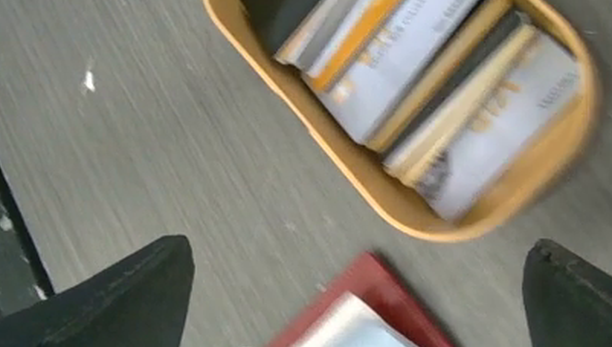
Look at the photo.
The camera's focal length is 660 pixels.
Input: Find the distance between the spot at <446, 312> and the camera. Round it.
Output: 12 inches
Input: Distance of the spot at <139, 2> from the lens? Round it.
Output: 15 inches
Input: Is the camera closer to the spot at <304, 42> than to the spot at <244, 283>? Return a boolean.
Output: True
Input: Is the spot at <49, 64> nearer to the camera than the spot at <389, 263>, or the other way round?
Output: The spot at <389, 263>
